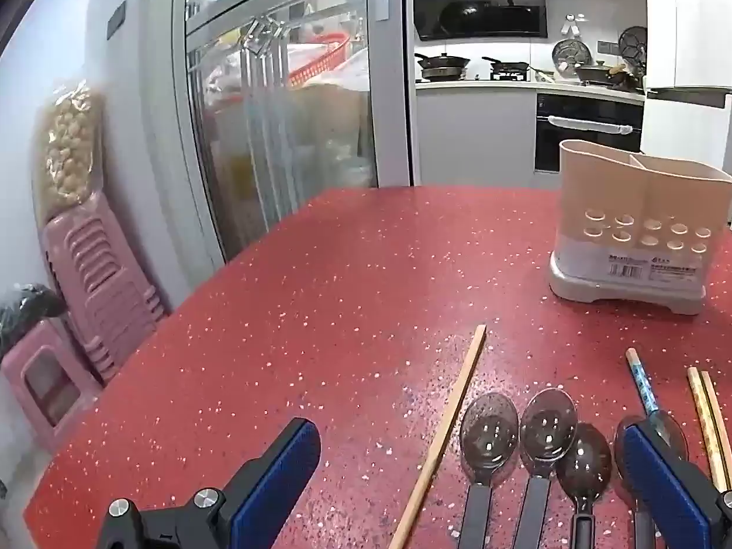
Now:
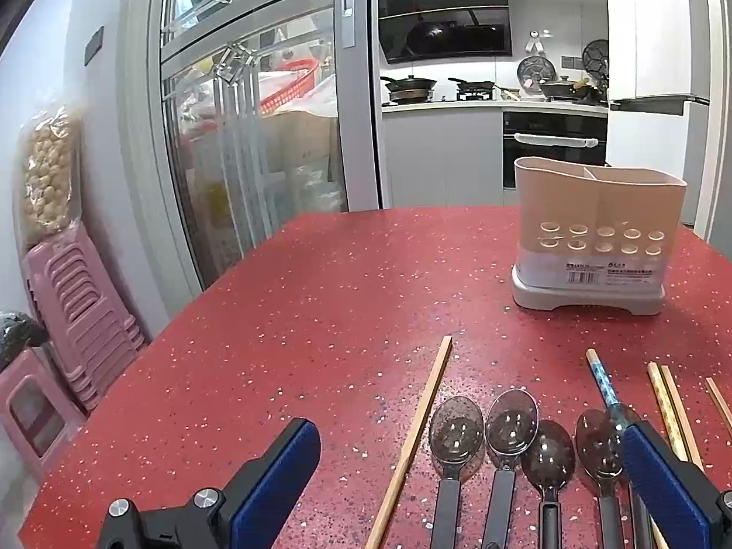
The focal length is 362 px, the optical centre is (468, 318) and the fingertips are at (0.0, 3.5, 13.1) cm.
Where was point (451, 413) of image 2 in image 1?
[483, 410]
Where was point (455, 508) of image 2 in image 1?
[484, 516]
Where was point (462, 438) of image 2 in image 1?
[495, 440]
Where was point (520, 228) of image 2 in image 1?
[561, 215]
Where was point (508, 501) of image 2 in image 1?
[540, 511]
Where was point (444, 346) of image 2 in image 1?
[477, 336]
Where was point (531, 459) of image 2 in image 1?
[566, 465]
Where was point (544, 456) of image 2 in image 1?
[580, 463]
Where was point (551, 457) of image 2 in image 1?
[587, 464]
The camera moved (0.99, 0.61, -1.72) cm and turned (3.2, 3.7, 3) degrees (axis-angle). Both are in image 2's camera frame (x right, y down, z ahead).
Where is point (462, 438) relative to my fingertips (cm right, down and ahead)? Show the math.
Match in image 1: (495, 440)
Lens distortion: small
With the camera's turn undone = (495, 440) rotated by (-3.2, -3.7, -3) degrees = (479, 462)
Parallax in y = 462 - 438 = 24 px
Pixels from centre = 462 - 318 = 144 px
Depth = (focal length * move down - pixels from centre * move ahead) / parallax = (362 * 0.61 - 144 * (-1.72)) / 24 = (220.82 - (-247.68)) / 24 = 468.5 / 24 = 19.5 cm
Right of the camera ~ -0.4 cm
Down from the camera ~ 6.7 cm
From the fingertips = (right, down, depth) - fingertips = (-0.4, 6.7, 19.5) - (0.0, 3.5, 13.1) = (-0.4, 3.2, 6.4) cm
If I closed now, would that point be between the fingertips? no
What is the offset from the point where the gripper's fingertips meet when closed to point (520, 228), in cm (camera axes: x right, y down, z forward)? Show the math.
Match in image 1: (561, 215)
Lens distortion: too large to triangulate
Estimated depth ~ 31.1 cm
Right of the camera ~ 4.6 cm
Down from the camera ~ -7.9 cm
From the fingertips = (right, down, depth) - fingertips = (4.6, -7.9, 31.1) - (0.0, 3.5, 13.1) = (4.6, -11.4, 18.0) cm
If I closed now, would that point be between the fingertips? no
